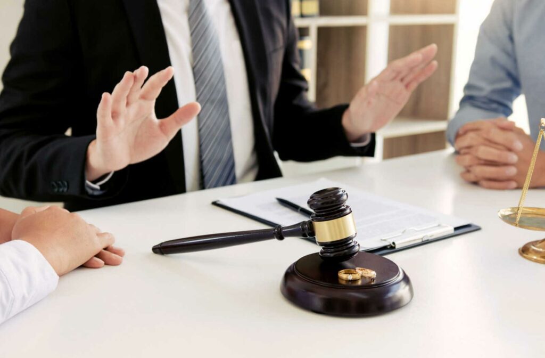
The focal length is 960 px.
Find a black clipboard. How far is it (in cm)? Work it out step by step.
Location: (380, 249)
Endpoints: (212, 203), (478, 229)
Apparent size = √((478 − 212)² + (229 − 203)²) = 267 px
Physical size ≈ 28.2 cm
Distance from the camera = focal length × physical size / apparent size = 960 × 28.2 / 267 = 101.4 cm
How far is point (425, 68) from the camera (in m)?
1.28
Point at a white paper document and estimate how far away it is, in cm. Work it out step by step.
Location: (365, 211)
Endpoints: (219, 200), (465, 224)
Apparent size = √((465 − 219)² + (224 − 200)²) = 247 px
Physical size ≈ 27.2 cm
Distance from the camera = focal length × physical size / apparent size = 960 × 27.2 / 247 = 105.7 cm
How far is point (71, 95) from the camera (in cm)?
132.2
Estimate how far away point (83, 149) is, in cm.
117.4
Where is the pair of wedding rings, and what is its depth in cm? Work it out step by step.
Location: (356, 274)
Endpoints: (337, 274), (376, 273)
Apparent size = √((376 − 337)² + (274 − 273)²) = 39 px
Physical size ≈ 3.3 cm
Distance from the camera = focal length × physical size / apparent size = 960 × 3.3 / 39 = 81.2 cm
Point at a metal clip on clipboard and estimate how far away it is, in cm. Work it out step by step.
Location: (418, 235)
Endpoints: (382, 240), (453, 227)
Apparent size = √((453 − 382)² + (240 − 227)²) = 72 px
Physical size ≈ 7.3 cm
Distance from the camera = focal length × physical size / apparent size = 960 × 7.3 / 72 = 97.3 cm
